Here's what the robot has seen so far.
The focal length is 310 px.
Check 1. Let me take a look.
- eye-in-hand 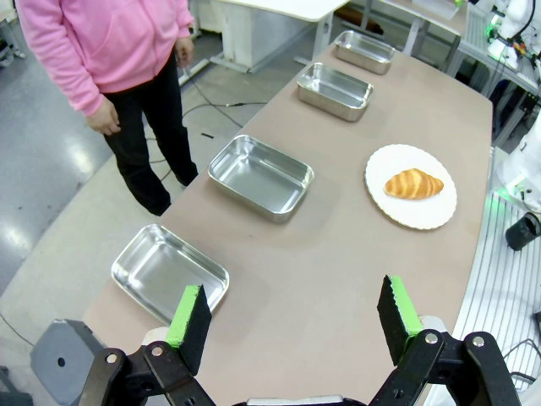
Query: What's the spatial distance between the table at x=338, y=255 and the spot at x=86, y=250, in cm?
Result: Around 145.8cm, point to point.
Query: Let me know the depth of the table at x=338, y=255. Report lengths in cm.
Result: About 55.3cm from the camera.
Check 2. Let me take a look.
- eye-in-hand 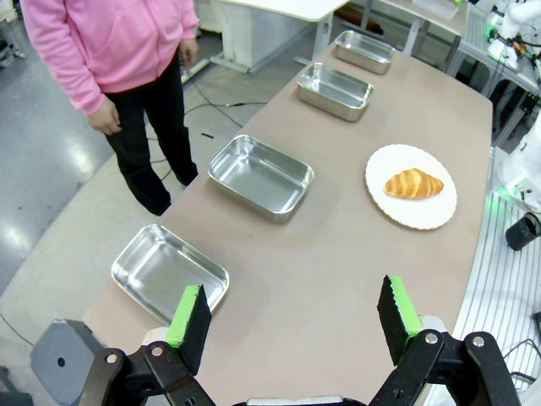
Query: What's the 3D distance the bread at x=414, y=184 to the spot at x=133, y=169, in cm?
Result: Looks like 104.5cm.
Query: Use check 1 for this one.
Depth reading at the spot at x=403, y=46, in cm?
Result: Roughly 249.7cm.
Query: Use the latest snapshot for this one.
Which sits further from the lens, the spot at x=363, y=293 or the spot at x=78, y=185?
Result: The farther one is the spot at x=78, y=185.
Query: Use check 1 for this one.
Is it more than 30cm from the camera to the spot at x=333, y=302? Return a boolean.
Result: true
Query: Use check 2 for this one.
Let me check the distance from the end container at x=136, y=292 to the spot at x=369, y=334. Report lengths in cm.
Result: Around 41.3cm.
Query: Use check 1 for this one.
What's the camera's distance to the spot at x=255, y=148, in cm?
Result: Around 62.3cm.
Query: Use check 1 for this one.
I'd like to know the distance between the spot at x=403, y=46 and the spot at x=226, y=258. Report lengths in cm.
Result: 290.8cm or so.
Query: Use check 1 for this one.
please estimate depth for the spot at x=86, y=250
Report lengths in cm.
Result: The depth is 146.0cm.
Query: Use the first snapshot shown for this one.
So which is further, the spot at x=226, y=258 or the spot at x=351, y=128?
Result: The spot at x=351, y=128, I'd say.
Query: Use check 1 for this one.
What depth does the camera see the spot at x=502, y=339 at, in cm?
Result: Around 58.5cm.
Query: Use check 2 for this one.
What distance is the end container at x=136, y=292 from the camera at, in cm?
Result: Depth: 49.3cm.
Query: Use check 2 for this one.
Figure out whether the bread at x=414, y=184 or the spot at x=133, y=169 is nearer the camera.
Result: The bread at x=414, y=184 is in front.
